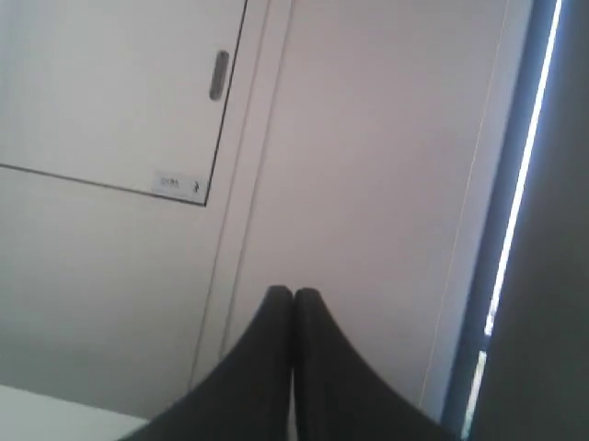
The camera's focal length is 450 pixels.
how far away is the pale cabinet door at (110,91) from the camera in this shot
Measure in centimeters. Answer in JSON.
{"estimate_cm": 113.9}

Can you tell how far the spot at (54,152) is from the camera, in centimeters? Answer in JSON.
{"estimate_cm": 114.5}

From the camera's point of view, which is nearer: the spot at (579,344) or the spot at (281,101)? Answer in JSON.
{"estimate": "spot at (579,344)"}

How far away from the viewer does the spot at (389,193) sit, in centimeters? Answer in JSON.
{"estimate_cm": 106.6}

Is distance camera to the spot at (500,30) smaller than 200 centimetres? Answer in JSON.
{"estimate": true}

